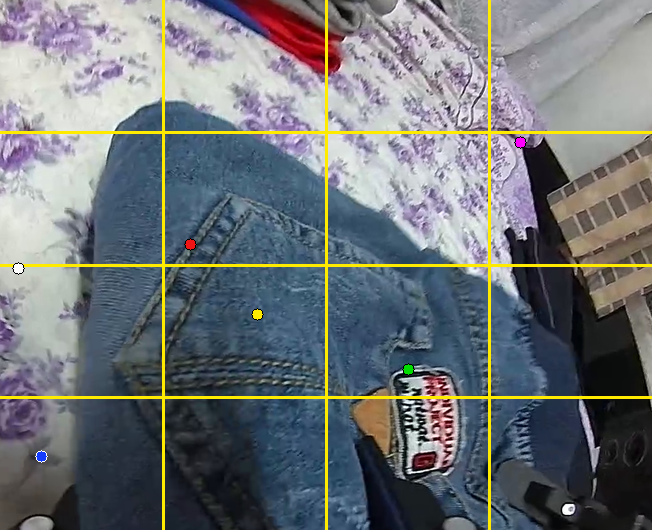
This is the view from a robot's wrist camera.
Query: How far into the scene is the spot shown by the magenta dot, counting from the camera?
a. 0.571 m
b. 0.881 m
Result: b. 0.881 m
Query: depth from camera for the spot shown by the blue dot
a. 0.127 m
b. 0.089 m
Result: b. 0.089 m
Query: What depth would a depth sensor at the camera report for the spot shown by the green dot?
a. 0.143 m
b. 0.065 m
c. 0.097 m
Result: a. 0.143 m
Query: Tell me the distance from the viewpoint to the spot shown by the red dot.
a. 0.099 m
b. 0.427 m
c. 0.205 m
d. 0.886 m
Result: a. 0.099 m
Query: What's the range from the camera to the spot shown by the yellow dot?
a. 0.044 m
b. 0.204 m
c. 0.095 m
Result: c. 0.095 m
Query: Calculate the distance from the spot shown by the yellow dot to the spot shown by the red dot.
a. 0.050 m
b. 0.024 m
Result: b. 0.024 m
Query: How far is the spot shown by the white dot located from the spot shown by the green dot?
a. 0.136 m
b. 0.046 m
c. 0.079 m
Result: a. 0.136 m
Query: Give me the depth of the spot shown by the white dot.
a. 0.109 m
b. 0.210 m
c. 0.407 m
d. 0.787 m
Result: a. 0.109 m
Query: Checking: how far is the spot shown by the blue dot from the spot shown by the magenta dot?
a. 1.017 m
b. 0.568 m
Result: a. 1.017 m
